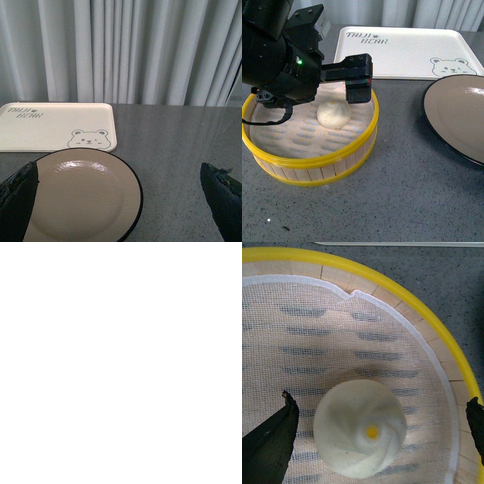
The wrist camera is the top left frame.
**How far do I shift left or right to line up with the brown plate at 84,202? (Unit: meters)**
left 0.034 m

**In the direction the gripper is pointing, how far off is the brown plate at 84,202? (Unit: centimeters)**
16.0 cm

